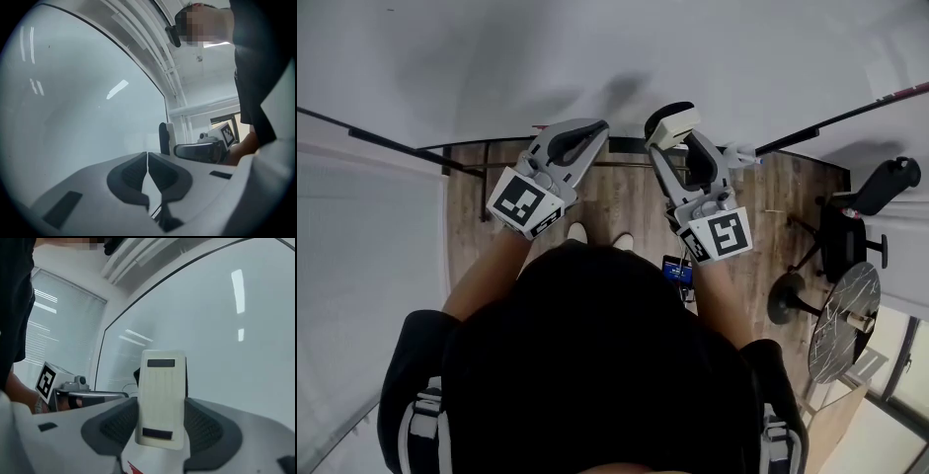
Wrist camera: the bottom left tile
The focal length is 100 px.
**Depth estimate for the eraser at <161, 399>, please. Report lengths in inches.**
It's roughly 3.8 inches from the lens.

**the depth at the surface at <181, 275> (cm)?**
Around 31.1 centimeters.

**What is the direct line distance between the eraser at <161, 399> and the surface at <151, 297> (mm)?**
roughly 457 millimeters

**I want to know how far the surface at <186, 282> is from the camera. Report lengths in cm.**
Maybe 28.4 centimeters.

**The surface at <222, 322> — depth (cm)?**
The camera is 17.8 centimeters from the surface at <222, 322>.

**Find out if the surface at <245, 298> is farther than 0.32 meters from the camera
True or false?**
False

